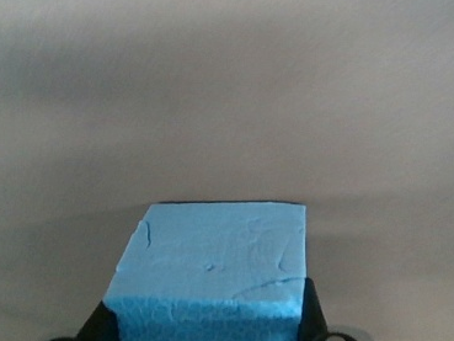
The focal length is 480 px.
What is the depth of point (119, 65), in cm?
17.5
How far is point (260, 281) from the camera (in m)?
0.140
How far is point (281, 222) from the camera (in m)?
0.170
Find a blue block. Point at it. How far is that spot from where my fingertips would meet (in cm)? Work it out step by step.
Where the fingertips would meet: at (212, 302), depth ~ 16.4 cm
Blue block: at (207, 289), depth ~ 13.6 cm
Ahead = object depth - fingertip depth = 13.6 - 16.4 = -2.8 cm
Right of the fingertips ~ 0.0 cm
Down from the fingertips ~ -1.4 cm
Total distance = sqrt(ahead**2 + right**2 + down**2) = sqrt((-2.8)**2 + 0.0**2 + (-1.4)**2) = 3.1 cm
